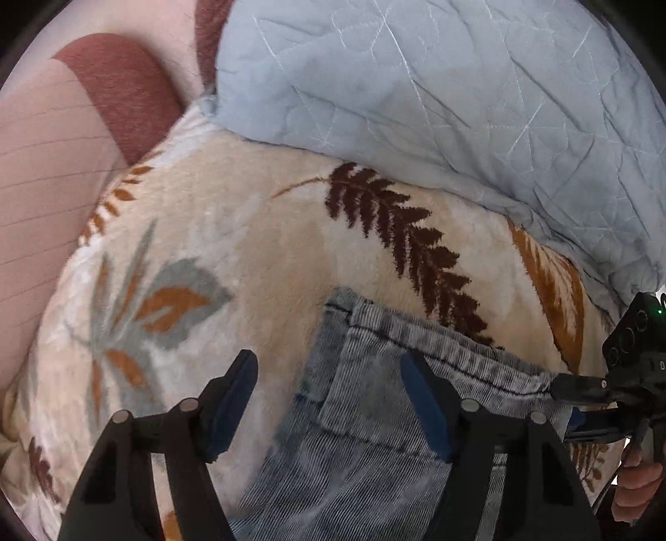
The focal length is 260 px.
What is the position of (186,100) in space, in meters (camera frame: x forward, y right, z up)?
(0.206, -0.167, 0.220)

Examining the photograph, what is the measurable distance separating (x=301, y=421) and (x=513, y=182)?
0.225 m

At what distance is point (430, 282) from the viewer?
15.1 centimetres

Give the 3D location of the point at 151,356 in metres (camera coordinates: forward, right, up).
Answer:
(0.122, -0.106, -0.042)

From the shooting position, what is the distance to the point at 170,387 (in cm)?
11.7

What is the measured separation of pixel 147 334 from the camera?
12.7cm

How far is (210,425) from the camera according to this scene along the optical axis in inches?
2.51

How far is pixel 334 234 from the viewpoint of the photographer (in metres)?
0.159

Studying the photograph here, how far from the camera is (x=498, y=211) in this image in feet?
0.579

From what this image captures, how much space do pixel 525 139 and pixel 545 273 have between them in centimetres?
11.2

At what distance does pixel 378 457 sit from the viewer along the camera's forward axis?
107 mm

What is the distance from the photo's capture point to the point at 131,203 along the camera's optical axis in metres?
0.163

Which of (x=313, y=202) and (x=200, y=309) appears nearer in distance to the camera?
(x=200, y=309)

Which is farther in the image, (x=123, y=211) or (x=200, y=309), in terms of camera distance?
(x=123, y=211)

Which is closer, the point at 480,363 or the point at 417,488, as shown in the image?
the point at 417,488

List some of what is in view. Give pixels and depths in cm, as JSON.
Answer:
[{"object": "light blue quilted cover", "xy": [458, 92], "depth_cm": 12.2}]

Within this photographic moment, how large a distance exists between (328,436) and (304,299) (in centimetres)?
7.4

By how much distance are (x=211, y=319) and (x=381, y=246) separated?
0.367 feet
